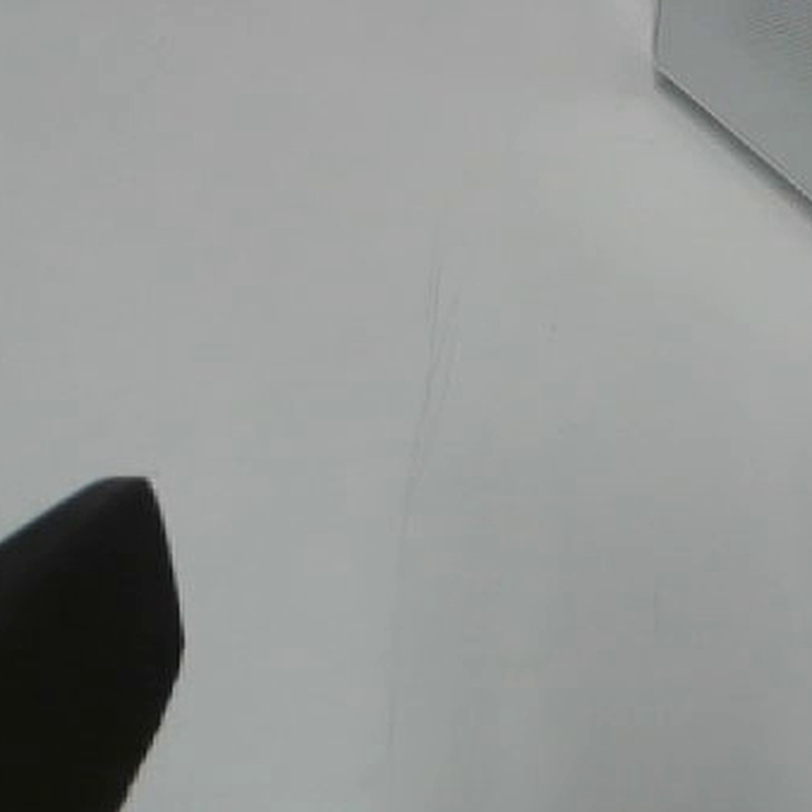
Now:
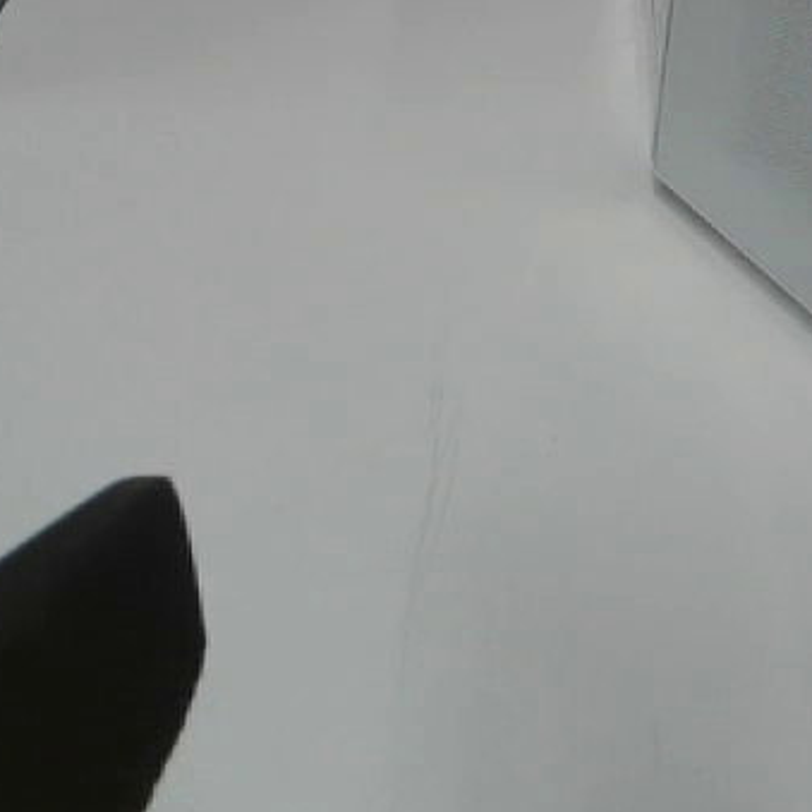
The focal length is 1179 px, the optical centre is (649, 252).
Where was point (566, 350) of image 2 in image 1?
[564, 247]
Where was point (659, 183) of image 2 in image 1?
[661, 76]
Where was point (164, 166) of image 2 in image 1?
[155, 61]
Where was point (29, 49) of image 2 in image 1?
out of view
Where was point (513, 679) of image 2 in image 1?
[514, 562]
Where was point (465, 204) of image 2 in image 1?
[461, 102]
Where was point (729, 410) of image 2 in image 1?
[726, 307]
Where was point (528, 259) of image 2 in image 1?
[525, 157]
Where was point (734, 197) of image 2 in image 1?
[733, 95]
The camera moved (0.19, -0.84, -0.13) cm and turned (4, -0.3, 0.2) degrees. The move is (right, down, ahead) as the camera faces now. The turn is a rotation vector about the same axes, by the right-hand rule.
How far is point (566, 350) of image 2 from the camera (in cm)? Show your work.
Match in image 1: (564, 247)
Lens distortion: small
Without the rotation = (564, 247) rotated by (-4, 0.3, -0.2) degrees = (570, 330)
Parallax in y = 330 - 350 = -20 px
Pixels from centre = 330 - 252 = 78 px
Depth = (focal length * move down - pixels from centre * move ahead) / parallax = (1179 * (-0.84) - 78 * (-0.13)) / (-20) = (-990.36 - (-10.14)) / (-20) = -980.22 / (-20) = 49.0 cm
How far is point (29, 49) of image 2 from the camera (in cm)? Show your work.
Match in image 1: out of view, so can't triangulate
Estimated depth ~ 61.4 cm
